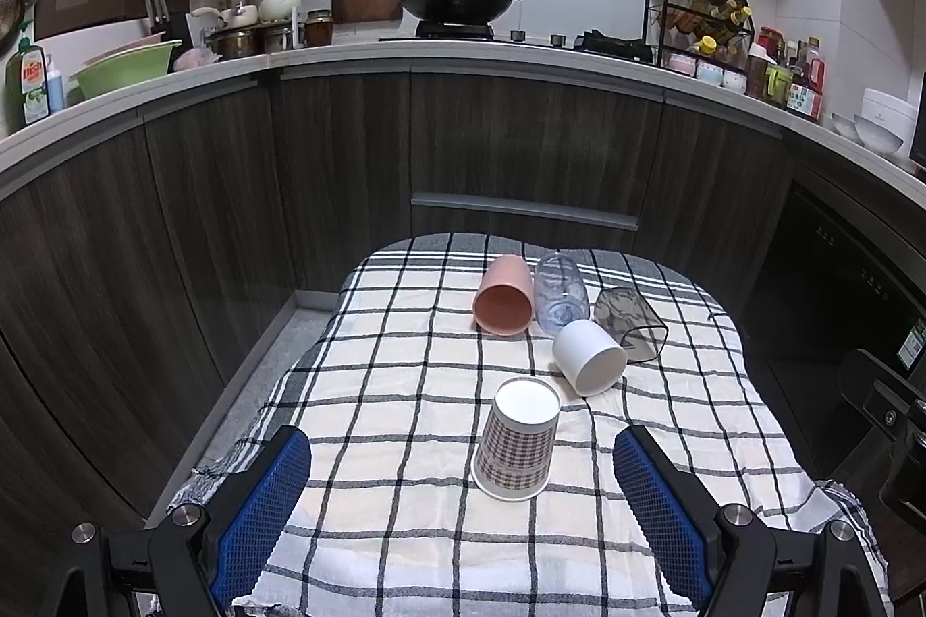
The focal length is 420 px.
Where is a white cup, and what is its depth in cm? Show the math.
Pixel: (588, 357)
Opposite edges: (565, 378), (609, 335)
Size in the image = sqrt((609 - 565)^2 + (378 - 335)^2) = 62 px
Actual size: about 6.4 cm
Distance = focal length * actual size / size in the image = 420 * 6.4 / 62 = 43.4 cm
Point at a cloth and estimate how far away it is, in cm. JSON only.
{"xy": [398, 534], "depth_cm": 30.2}
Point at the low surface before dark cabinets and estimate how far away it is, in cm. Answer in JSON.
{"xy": [534, 143], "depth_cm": 91.0}
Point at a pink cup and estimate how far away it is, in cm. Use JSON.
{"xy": [504, 297], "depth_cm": 51.3}
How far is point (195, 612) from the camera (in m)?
0.044
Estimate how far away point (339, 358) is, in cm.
46.7
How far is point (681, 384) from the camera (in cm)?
45.5
